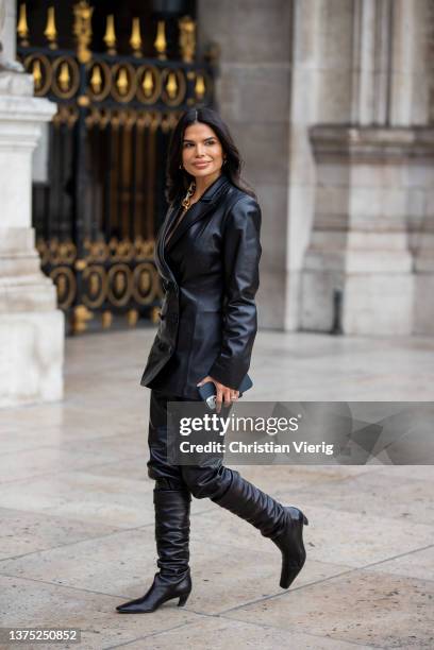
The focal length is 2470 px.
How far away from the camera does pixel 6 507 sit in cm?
1166

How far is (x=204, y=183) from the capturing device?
9.00 meters

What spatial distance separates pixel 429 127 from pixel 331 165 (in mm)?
1058

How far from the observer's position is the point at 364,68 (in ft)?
79.1

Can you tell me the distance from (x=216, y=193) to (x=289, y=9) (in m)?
15.6

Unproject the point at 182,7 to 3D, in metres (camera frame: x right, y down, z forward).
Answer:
(-0.36, -3.27, 25.45)

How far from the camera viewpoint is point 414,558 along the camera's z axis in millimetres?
10343

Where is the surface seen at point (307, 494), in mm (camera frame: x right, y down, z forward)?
(458, 855, 12464)

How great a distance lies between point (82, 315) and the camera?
23.1m

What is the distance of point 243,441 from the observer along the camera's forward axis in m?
9.14

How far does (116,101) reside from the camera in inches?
923

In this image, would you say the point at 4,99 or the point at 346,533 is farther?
the point at 4,99

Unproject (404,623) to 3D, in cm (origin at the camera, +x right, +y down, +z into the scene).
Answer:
(67, 106, 879)

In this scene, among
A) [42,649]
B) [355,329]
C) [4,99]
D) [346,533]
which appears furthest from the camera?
[355,329]

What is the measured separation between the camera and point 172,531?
8921 mm

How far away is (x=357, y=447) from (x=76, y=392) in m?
3.84

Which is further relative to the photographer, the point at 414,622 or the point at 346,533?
the point at 346,533

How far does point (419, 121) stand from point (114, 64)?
3.29m

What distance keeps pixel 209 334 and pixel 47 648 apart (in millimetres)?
1330

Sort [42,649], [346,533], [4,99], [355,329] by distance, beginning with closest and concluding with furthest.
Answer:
[42,649] → [346,533] → [4,99] → [355,329]

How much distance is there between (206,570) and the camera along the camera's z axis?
32.6ft

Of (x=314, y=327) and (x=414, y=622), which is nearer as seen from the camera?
(x=414, y=622)

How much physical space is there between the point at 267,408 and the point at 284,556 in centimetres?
137
